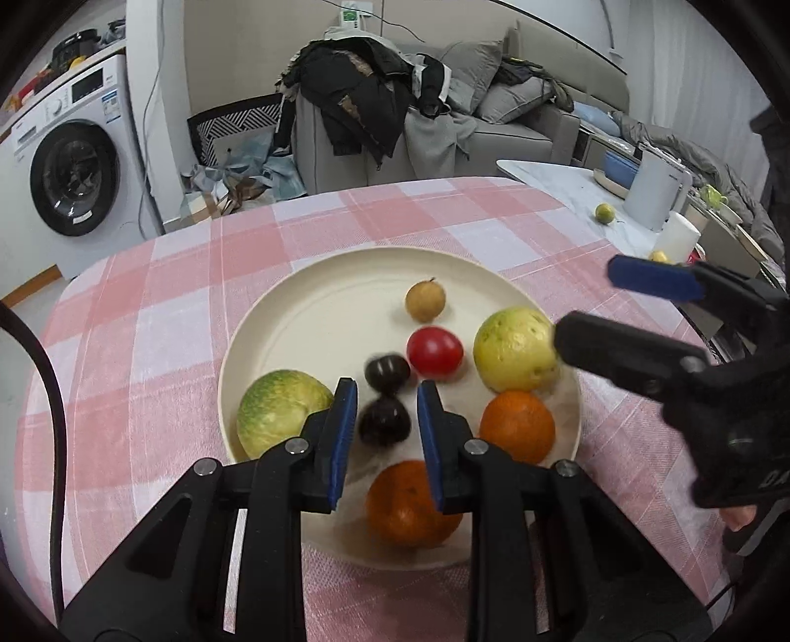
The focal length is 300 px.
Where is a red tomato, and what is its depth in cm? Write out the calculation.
Pixel: (434, 350)
Edge pixels: (414, 331), (454, 371)
Span in the image = sqrt((454 - 414)^2 + (371 - 331)^2) = 57 px
True span: about 2.9 cm
Distance = focal length * true span / span in the image = 300 * 2.9 / 57 = 15.3 cm
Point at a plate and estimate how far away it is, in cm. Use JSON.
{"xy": [338, 313], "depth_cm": 19.3}
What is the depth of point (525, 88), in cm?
105.1
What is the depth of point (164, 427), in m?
0.134
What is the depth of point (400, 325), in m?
0.191
